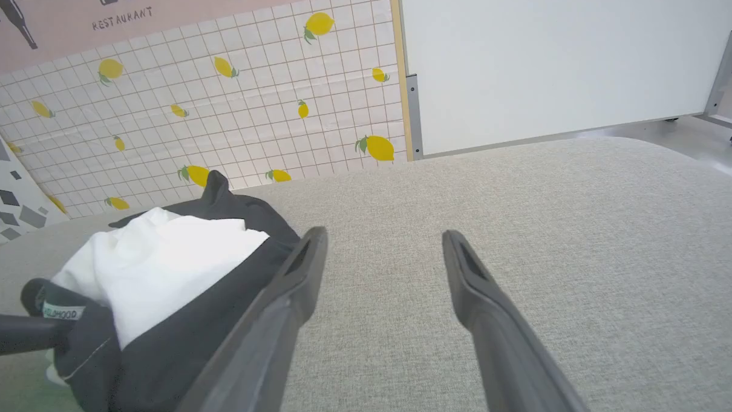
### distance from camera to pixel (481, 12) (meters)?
0.899

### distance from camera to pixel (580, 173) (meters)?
0.331

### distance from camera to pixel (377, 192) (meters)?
0.353

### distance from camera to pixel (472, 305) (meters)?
0.079

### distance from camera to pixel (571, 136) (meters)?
1.094

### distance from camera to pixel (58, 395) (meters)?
0.190

